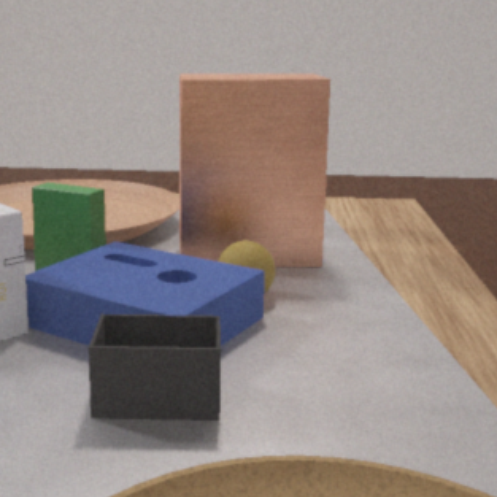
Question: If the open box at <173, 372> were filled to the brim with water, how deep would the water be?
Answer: 0.037 meters

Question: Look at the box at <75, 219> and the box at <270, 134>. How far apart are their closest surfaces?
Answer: 0.066 meters

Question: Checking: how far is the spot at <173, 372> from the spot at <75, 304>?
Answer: 0.116 meters

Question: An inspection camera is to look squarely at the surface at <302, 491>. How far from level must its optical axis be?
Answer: 54°

